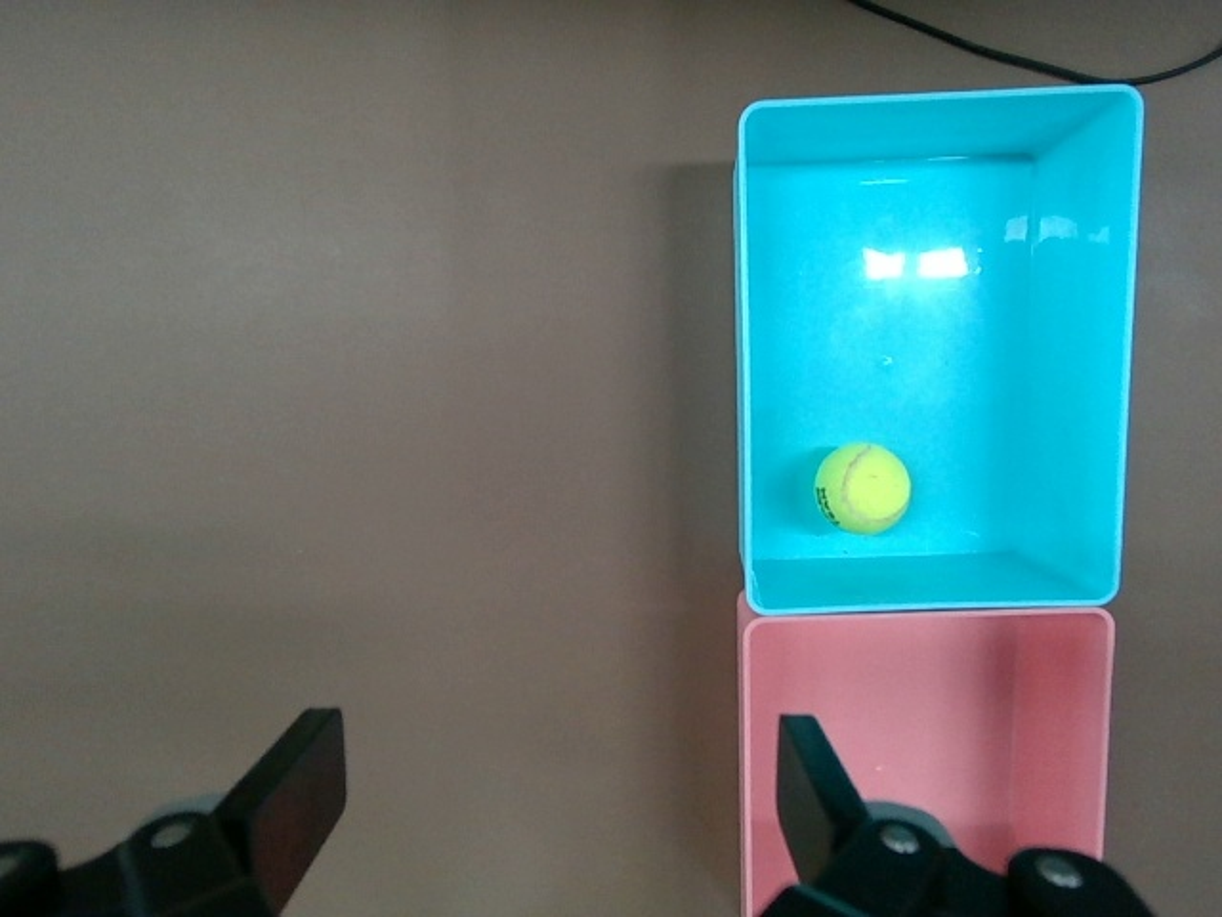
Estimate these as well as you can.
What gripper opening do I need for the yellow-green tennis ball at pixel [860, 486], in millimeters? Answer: I'd say 65 mm.
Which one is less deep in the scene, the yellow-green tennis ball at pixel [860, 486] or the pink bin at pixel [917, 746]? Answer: The closer one is the yellow-green tennis ball.
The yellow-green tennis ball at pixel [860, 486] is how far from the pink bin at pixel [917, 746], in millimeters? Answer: It comes to 242 mm.
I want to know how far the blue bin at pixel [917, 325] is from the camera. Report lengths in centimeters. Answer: 55.8 cm from the camera.
